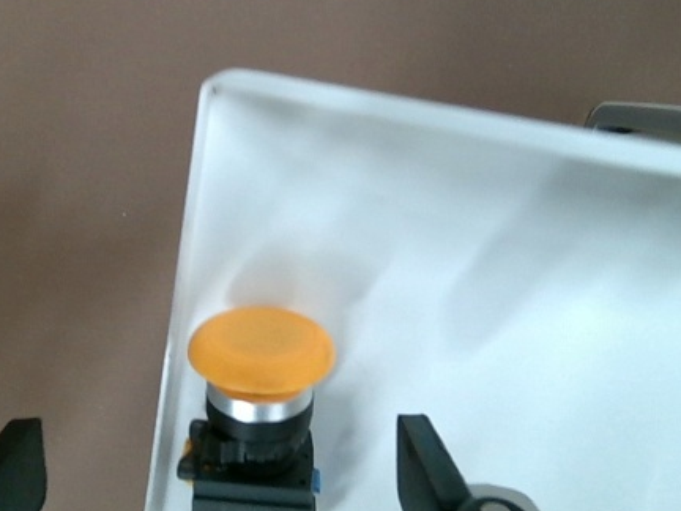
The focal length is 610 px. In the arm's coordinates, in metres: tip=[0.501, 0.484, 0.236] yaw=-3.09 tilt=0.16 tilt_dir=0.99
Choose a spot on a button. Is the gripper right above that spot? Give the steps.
Button: pixel (253, 442)
Going straight down, the gripper lands at: (224, 412)
Gap right in the picture ~ 0.008 m
Gap up in the picture ~ -0.009 m
Picture right, in the arm's axes = (cos(yaw), sin(yaw)) = (cos(-3.09), sin(-3.09)) = (-0.999, -0.052)
Picture up, in the arm's axes = (-sin(yaw), cos(yaw)) = (0.052, -0.999)
Move = gap right * picture right + gap up * picture up = 0.008 * (-0.999, -0.052) + (-0.009) * (0.052, -0.999) = (-0.008, 0.009) m
Target = tip + move = (0.501, 0.484) + (-0.008, 0.009) = (0.493, 0.493) m
Distance to move = sqrt((-0.008)**2 + 0.009**2) = 0.012 m
Lined up (within 0.02 m)? 0.012 < 0.02, so yes
